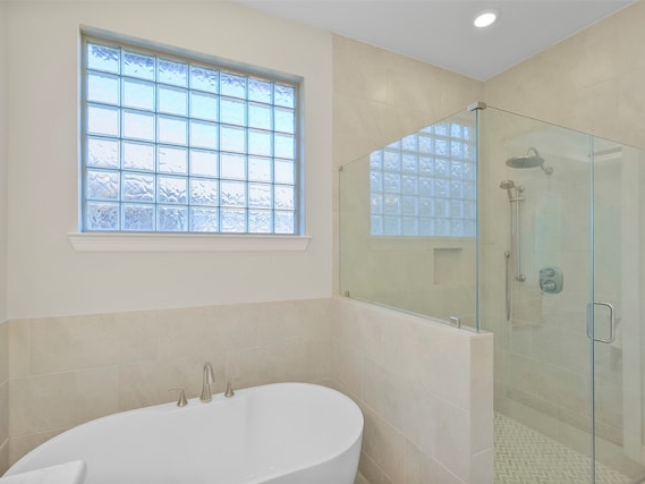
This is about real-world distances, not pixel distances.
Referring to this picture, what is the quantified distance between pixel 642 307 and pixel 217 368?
245cm

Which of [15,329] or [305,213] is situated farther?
[305,213]

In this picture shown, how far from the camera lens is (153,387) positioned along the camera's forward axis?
1.68 m

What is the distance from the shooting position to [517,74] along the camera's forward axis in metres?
2.51

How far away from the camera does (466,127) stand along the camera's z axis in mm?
1347

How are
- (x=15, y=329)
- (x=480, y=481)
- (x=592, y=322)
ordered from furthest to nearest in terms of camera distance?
1. (x=592, y=322)
2. (x=15, y=329)
3. (x=480, y=481)

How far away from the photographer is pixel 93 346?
1558mm

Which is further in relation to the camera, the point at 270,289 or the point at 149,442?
the point at 270,289

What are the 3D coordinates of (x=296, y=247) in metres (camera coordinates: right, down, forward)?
(-0.17, 0.04, 2.02)

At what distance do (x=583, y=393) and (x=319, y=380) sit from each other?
4.97 feet

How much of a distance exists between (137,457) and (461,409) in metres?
1.42

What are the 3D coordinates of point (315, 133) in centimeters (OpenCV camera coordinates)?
(-5, -73, 209)

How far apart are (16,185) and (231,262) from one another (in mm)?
1044

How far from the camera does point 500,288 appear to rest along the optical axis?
1.90 m

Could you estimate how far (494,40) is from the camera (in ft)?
7.28

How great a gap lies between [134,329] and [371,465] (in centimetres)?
146

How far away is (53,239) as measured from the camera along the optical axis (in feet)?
4.93

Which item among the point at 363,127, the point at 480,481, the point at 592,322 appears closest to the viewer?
the point at 480,481

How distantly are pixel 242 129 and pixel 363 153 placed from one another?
849 millimetres

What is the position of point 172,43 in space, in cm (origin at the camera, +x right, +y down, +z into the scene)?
(-84, -111, 175)

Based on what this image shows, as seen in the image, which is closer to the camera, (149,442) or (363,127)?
(149,442)

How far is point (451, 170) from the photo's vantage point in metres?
1.54

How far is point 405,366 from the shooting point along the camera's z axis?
58.4 inches
